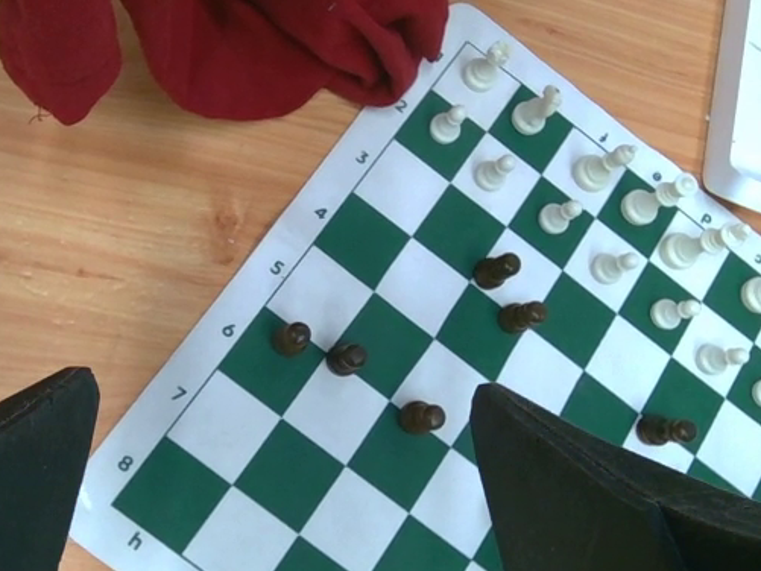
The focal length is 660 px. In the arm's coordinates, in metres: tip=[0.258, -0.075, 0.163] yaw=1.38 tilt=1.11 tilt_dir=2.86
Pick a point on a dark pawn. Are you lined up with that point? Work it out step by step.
Dark pawn: at (497, 269)
Going straight down, the gripper lands at: (221, 425)
Gap right in the image ≈ 0.126 m
Gap up in the image ≈ 0.076 m
Image right, in the arm's axes = (cos(yaw), sin(yaw)) = (cos(1.38), sin(1.38)) = (0.190, 0.982)
Image up, in the arm's axes = (-sin(yaw), cos(yaw)) = (-0.982, 0.190)
Move = gap right × image right + gap up × image up = 0.126 × (0.190, 0.982) + 0.076 × (-0.982, 0.190) = (-0.051, 0.138) m
Target = tip + move = (0.258, -0.075) + (-0.051, 0.138) = (0.207, 0.063) m
Length of the move = √((-0.051)² + 0.138²) = 0.147 m
Lined up (within 0.02 m)? 0.147 ≥ 0.02, so no
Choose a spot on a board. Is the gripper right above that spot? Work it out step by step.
Board: at (287, 517)
Going straight down, the gripper lands at: (221, 425)
Gap right in the image ≈ 0.031 m
Gap up in the image ≈ -0.039 m
Image right, in the arm's axes = (cos(yaw), sin(yaw)) = (cos(1.38), sin(1.38)) = (0.190, 0.982)
Image up, in the arm's axes = (-sin(yaw), cos(yaw)) = (-0.982, 0.190)
Move = gap right × image right + gap up × image up = 0.031 × (0.190, 0.982) + (-0.039) × (-0.982, 0.190) = (0.044, 0.023) m
Target = tip + move = (0.258, -0.075) + (0.044, 0.023) = (0.302, -0.052) m
Length of the move = √(0.044² + 0.023²) = 0.050 m
Lined up (within 0.02 m)? 0.050 ≥ 0.02, so no
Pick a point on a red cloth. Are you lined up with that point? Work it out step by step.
Red cloth: at (274, 18)
Going straight down, the gripper lands at: (221, 425)
Gap right in the image ≈ 0.013 m
Gap up in the image ≈ 0.185 m
Image right, in the arm's axes = (cos(yaw), sin(yaw)) = (cos(1.38), sin(1.38)) = (0.190, 0.982)
Image up, in the arm's axes = (-sin(yaw), cos(yaw)) = (-0.982, 0.190)
Move = gap right × image right + gap up × image up = 0.013 × (0.190, 0.982) + 0.185 × (-0.982, 0.190) = (-0.179, 0.048) m
Target = tip + move = (0.258, -0.075) + (-0.179, 0.048) = (0.079, -0.027) m
Length of the move = √((-0.179)² + 0.048²) = 0.185 m
Lined up (within 0.02 m)? 0.185 ≥ 0.02, so no
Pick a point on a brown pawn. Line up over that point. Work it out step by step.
Brown pawn: at (520, 318)
Going straight down, the gripper lands at: (221, 425)
Gap right in the image ≈ 0.139 m
Gap up in the image ≈ 0.054 m
Image right, in the arm's axes = (cos(yaw), sin(yaw)) = (cos(1.38), sin(1.38)) = (0.190, 0.982)
Image up, in the arm's axes = (-sin(yaw), cos(yaw)) = (-0.982, 0.190)
Move = gap right × image right + gap up × image up = 0.139 × (0.190, 0.982) + 0.054 × (-0.982, 0.190) = (-0.027, 0.147) m
Target = tip + move = (0.258, -0.075) + (-0.027, 0.147) = (0.231, 0.072) m
Length of the move = √((-0.027)² + 0.147²) = 0.149 m
Lined up already (within 0.02 m)? 0.149 ≥ 0.02, so no
